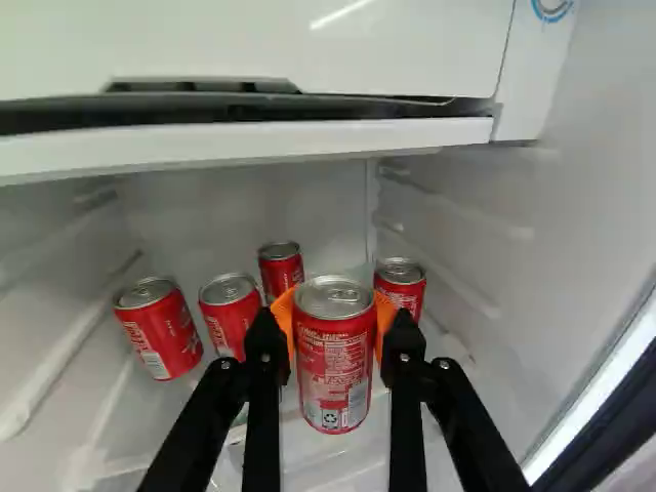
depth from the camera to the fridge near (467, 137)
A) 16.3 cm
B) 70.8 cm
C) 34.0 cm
A
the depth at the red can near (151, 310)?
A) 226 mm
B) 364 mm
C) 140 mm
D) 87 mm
A
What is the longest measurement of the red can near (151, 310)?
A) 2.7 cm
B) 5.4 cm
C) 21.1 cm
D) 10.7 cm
D
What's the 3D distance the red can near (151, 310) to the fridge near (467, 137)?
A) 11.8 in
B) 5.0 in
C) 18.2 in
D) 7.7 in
A
